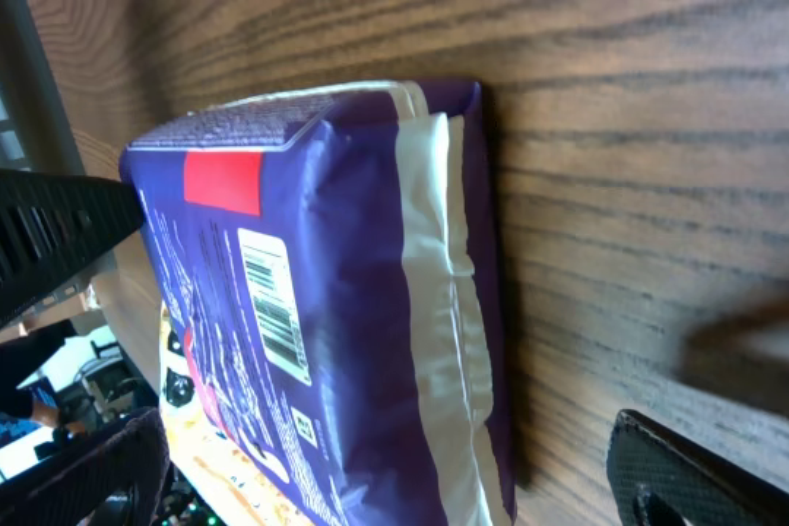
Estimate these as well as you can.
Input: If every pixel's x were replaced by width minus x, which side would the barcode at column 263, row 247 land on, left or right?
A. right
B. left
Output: A.
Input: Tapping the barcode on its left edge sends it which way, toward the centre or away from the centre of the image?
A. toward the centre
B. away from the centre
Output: A.
